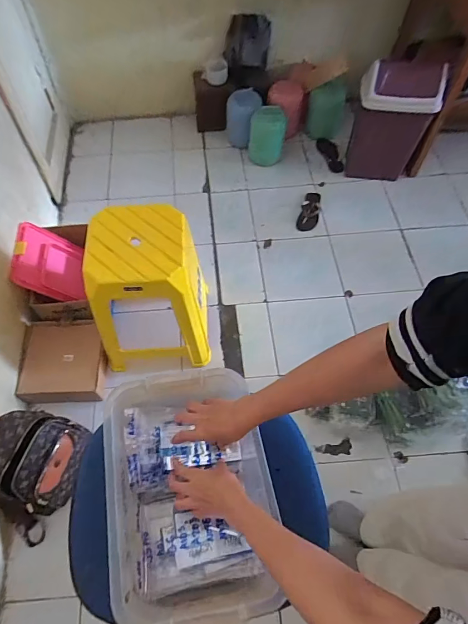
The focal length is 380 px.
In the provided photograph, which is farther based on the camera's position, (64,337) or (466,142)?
(466,142)

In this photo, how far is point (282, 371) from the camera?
1.314m

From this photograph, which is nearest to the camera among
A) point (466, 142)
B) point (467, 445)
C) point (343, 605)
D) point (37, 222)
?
point (343, 605)

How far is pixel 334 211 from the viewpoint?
5.598 ft

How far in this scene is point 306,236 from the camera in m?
1.640

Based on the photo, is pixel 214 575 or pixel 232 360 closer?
pixel 214 575

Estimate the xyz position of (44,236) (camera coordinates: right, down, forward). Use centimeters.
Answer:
(-64.7, -25.4, 127.5)

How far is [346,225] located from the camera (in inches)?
65.93

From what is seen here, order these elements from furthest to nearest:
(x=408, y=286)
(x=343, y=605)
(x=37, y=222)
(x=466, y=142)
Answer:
(x=466, y=142)
(x=408, y=286)
(x=37, y=222)
(x=343, y=605)

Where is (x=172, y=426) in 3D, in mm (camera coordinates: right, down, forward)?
(-104, 194, 619)

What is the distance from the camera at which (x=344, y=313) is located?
1.417 meters

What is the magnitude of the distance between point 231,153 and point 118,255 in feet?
3.566

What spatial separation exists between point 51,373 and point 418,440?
114.3 cm

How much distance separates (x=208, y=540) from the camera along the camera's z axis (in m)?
0.529

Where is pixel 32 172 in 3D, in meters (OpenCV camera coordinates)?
(-0.719, -0.492, 1.346)

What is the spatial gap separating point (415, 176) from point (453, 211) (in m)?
0.253

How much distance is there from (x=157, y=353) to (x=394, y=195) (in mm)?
1297

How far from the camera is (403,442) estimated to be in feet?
3.739

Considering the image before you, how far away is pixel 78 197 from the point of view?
1.670 m

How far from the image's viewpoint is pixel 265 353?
4.384 ft

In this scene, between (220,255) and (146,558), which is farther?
(220,255)

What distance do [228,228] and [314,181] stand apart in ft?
1.628

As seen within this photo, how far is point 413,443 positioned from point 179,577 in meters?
0.872
